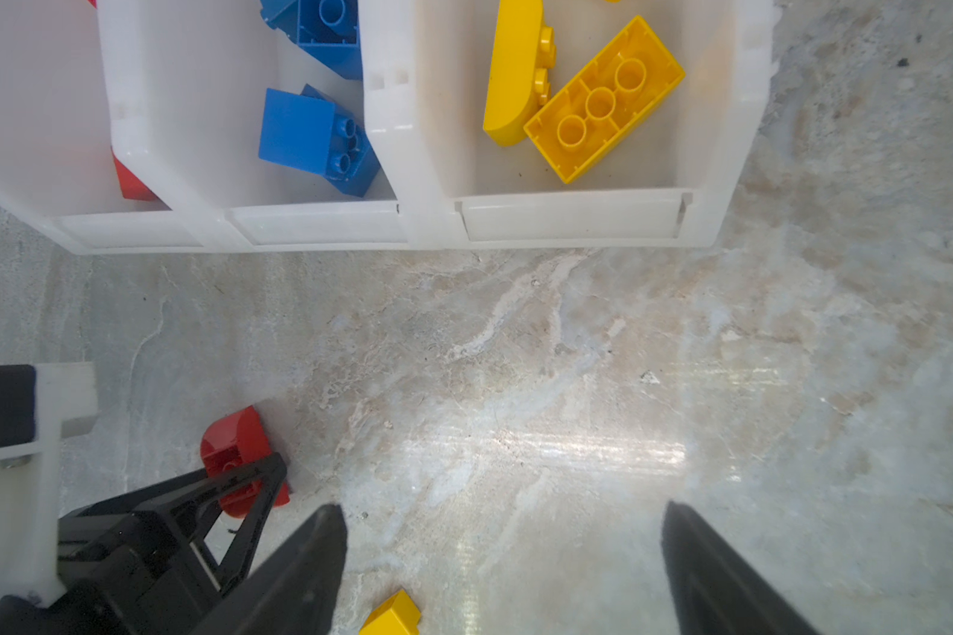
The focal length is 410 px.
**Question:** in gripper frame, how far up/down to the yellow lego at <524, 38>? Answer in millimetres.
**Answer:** 102 millimetres up.

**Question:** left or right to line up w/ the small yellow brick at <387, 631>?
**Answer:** Left.

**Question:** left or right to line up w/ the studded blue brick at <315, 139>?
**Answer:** Left.

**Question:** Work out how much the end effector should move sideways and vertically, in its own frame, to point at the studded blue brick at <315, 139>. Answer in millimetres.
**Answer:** 97 millimetres left, then 64 millimetres up.

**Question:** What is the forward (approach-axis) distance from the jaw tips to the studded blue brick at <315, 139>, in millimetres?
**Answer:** 143 millimetres.

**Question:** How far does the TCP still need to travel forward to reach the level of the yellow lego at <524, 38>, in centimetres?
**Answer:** 13.9 centimetres.

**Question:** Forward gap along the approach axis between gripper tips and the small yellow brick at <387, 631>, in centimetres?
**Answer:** 7.1 centimetres.

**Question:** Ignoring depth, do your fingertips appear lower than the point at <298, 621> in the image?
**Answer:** No.

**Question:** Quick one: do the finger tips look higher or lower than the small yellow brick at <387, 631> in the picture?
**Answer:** Higher.

